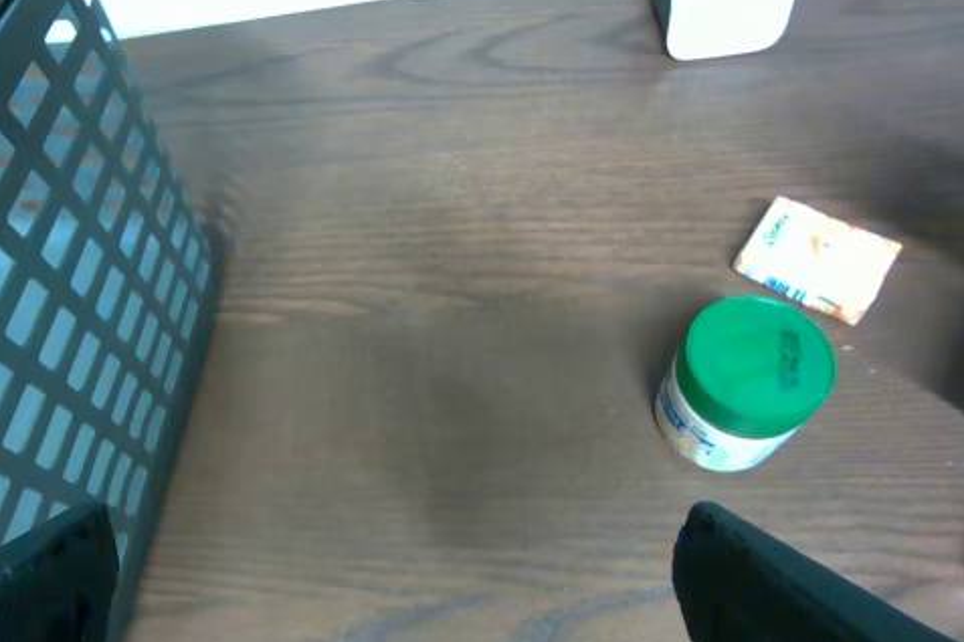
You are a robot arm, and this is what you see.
1. gripper has to go right for the green-lidded jar @ (746, 386)? Answer yes or no.
Yes.
2. Along the line the hand is pointing, how far ahead of the fingertips does the green-lidded jar @ (746, 386) lie?
The green-lidded jar @ (746, 386) is 18.5 centimeters ahead.
